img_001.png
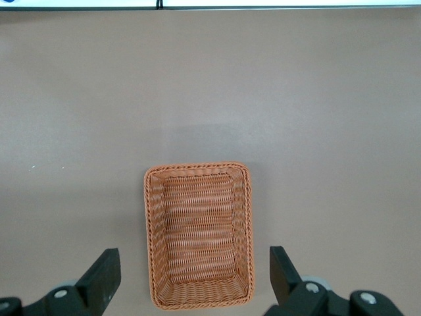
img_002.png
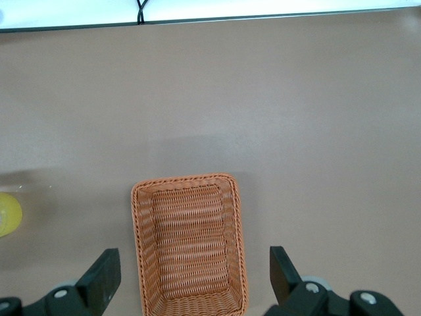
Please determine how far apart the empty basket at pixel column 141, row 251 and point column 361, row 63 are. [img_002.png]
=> 0.719 m
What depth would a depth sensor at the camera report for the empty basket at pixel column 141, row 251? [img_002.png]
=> 0.582 m
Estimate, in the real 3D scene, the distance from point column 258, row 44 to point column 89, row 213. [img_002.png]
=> 0.604 m
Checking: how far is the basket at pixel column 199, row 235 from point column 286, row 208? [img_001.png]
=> 0.237 m
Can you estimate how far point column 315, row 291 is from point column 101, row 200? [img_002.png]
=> 0.623 m
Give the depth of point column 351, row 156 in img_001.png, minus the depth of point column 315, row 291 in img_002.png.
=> 0.556 m
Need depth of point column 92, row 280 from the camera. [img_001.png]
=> 0.115 m
